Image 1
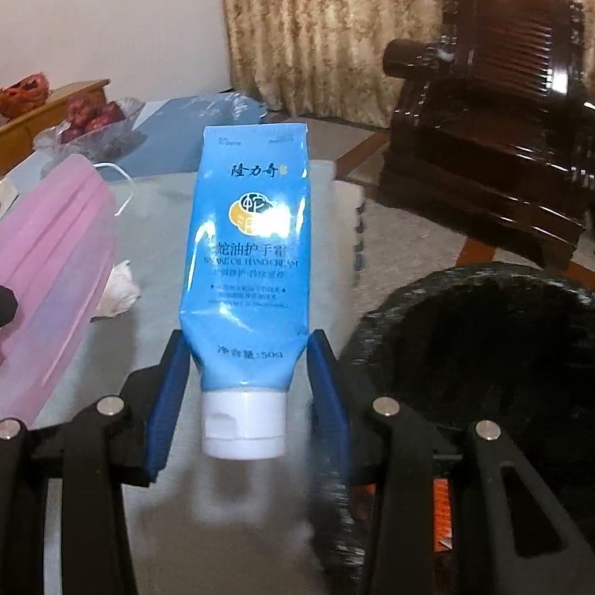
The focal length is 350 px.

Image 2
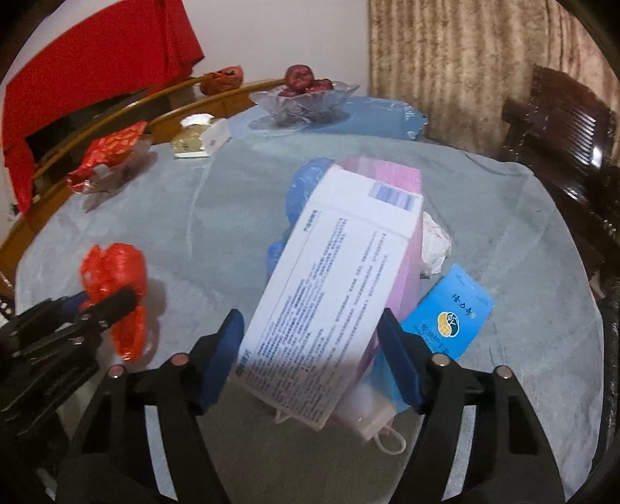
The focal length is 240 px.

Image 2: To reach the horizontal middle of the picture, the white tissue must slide left.
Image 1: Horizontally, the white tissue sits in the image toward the left.
